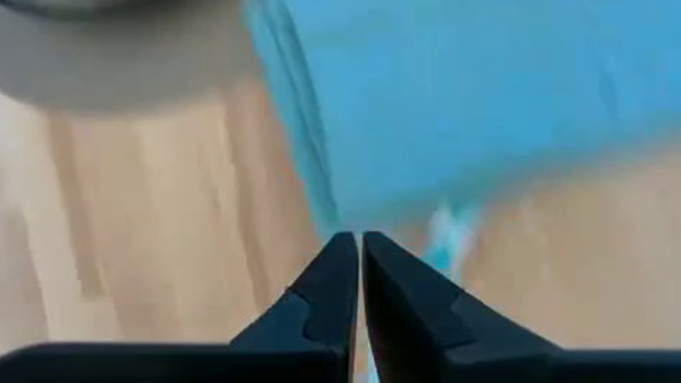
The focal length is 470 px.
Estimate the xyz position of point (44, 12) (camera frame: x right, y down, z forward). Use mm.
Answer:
(-158, -95, 232)

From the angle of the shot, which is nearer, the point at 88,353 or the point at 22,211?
the point at 88,353

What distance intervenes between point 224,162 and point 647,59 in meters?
0.183

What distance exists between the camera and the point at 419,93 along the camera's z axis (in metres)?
0.204

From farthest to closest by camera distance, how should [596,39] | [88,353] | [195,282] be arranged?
[195,282]
[596,39]
[88,353]

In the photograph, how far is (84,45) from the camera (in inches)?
9.32

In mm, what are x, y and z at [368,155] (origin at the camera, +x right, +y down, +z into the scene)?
(12, -16, 211)

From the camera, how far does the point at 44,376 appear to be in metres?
0.032

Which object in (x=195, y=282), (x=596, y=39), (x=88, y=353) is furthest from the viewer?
(x=195, y=282)

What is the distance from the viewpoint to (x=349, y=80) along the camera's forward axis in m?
0.210

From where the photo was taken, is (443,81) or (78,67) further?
(78,67)

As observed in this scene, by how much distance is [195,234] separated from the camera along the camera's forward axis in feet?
0.762

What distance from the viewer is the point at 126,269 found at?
0.795 ft

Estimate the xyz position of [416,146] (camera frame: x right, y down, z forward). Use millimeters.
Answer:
(32, -20, 206)

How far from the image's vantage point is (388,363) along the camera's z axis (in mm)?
74

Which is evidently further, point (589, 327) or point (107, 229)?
point (107, 229)

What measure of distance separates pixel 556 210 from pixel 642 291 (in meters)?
0.045

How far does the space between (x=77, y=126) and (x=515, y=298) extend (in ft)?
0.770

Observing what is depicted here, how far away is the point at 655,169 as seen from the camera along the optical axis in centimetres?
19.1

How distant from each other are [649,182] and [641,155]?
11mm

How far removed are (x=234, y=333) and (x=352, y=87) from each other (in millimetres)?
133

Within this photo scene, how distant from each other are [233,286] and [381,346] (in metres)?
0.165

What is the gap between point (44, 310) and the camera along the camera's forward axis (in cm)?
25.6
